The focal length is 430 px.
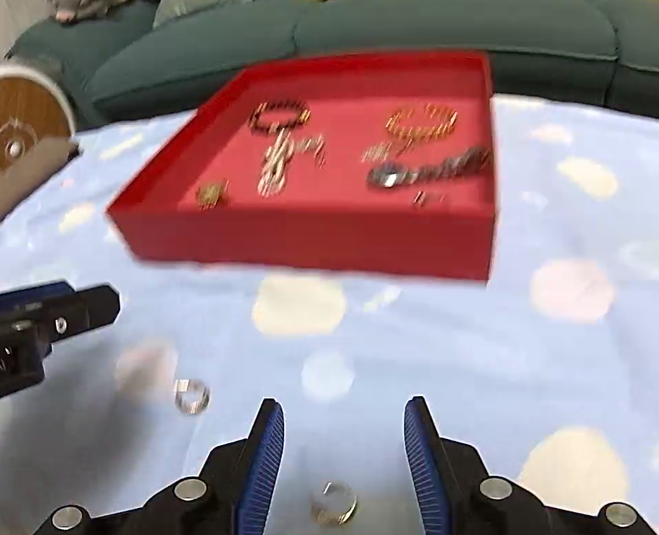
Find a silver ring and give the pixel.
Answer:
(191,395)

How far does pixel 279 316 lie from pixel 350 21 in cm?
82.3

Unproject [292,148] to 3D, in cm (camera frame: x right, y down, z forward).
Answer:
(-3.1, -9.9, 34.6)

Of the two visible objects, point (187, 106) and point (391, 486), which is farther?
point (187, 106)

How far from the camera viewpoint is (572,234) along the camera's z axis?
226mm

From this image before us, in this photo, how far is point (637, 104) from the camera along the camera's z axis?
0.702m

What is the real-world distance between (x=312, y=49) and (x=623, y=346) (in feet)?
2.897

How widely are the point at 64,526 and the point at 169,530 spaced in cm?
2.3

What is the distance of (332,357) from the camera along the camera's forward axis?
0.657 ft

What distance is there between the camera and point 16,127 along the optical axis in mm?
921

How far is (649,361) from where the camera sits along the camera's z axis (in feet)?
0.519

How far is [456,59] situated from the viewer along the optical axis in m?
0.340

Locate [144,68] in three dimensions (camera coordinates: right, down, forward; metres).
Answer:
(-0.510, -0.556, 1.005)

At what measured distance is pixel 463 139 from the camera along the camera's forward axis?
317 mm

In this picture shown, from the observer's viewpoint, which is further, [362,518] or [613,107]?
[613,107]

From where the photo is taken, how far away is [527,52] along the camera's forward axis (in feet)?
2.309

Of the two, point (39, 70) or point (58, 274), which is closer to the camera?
point (58, 274)

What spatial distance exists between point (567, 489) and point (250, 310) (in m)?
0.181

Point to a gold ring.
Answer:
[335, 504]
